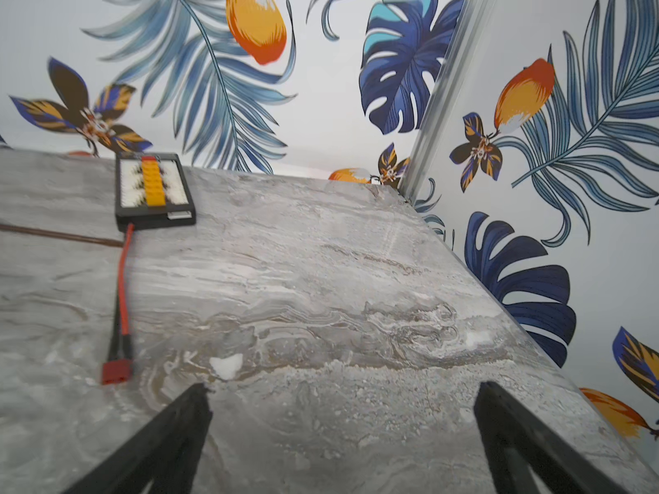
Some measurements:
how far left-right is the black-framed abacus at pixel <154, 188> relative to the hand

left: 22 centimetres

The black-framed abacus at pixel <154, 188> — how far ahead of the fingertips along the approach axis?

approximately 24 centimetres

